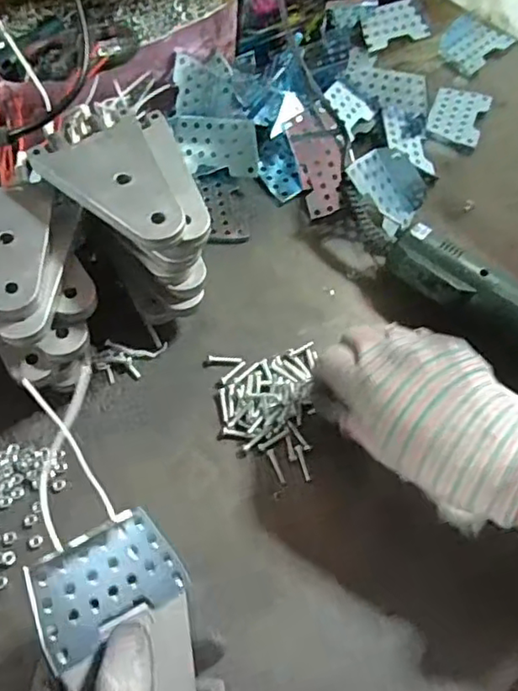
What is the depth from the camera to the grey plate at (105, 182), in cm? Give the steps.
Edge pixels: (99, 131), (158, 247)
Actual size across the view ≈ 7.4 cm
Size in pixels = √((158 − 99)² + (247 − 131)²) = 130 px
Focal length ≈ 620 px
Depth = focal length × actual size ÷ size in pixels = 620 × 7.4 ÷ 130 = 35.3 cm
